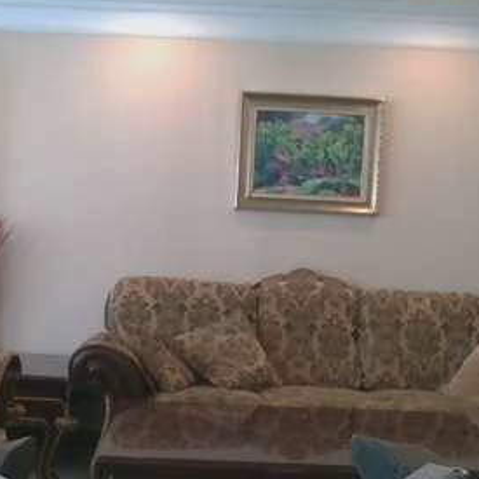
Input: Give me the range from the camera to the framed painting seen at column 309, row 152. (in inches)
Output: 150.6
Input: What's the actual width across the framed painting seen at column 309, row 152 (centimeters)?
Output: 76.8
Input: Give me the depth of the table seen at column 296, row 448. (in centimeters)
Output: 189.2
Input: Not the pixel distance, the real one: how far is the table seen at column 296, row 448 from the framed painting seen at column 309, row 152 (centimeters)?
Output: 232.5
